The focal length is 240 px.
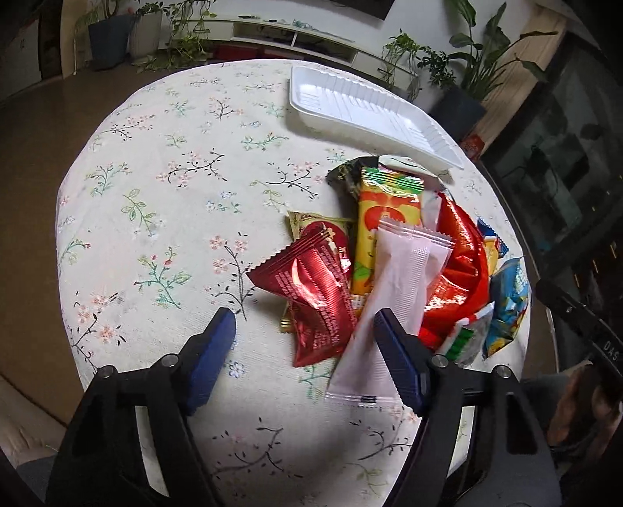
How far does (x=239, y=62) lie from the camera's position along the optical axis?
13.72 inches

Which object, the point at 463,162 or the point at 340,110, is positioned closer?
the point at 340,110

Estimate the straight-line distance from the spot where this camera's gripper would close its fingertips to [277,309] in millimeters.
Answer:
19

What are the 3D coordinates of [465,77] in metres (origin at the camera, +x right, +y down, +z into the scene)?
(1.459, -1.562, 1.368)

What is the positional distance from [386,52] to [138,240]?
2093mm

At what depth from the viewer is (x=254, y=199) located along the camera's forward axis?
0.593ft

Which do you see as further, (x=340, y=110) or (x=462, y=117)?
(x=462, y=117)

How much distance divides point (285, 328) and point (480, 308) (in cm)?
13.0

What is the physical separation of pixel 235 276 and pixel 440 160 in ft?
0.970

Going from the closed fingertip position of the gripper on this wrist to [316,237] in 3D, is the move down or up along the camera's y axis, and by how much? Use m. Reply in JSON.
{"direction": "up", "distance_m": 0.041}

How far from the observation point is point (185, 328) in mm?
118

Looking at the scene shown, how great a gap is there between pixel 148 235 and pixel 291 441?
6.07 inches

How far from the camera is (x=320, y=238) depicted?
0.385ft

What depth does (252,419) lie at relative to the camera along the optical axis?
0.102 m

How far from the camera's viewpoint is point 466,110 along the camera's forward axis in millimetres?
1498

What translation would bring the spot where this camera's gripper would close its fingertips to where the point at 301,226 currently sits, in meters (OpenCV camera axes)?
(-0.002, -0.051, 0.039)

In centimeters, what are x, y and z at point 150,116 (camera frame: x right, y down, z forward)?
(-17.3, -15.0, 19.9)

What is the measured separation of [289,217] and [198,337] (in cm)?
11.4

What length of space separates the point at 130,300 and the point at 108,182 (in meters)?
0.107

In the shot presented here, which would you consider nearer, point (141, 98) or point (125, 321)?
point (125, 321)

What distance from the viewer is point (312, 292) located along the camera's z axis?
115 millimetres

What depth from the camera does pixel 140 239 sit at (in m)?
0.134

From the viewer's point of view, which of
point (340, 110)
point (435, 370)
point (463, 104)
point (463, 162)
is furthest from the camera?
point (463, 104)

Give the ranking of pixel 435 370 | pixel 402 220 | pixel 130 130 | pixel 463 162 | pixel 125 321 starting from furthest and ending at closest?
pixel 463 162 > pixel 130 130 > pixel 402 220 > pixel 125 321 > pixel 435 370

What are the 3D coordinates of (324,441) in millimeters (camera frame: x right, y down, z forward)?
(11, 106, 103)

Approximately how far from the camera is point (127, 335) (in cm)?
10.2

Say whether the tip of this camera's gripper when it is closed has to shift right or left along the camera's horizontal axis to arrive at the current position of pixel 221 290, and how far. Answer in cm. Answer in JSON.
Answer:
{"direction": "left", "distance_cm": 4.9}
